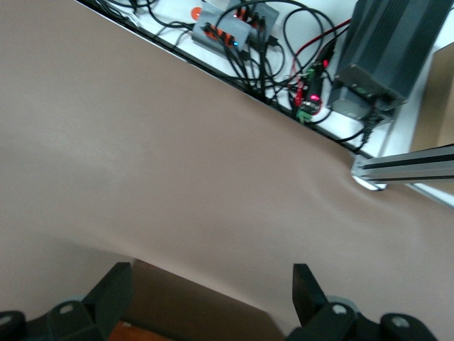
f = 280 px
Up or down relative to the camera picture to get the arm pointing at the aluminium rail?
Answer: up
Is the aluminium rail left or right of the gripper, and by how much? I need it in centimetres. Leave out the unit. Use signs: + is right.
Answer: 27.8
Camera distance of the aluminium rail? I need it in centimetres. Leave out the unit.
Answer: 40.0
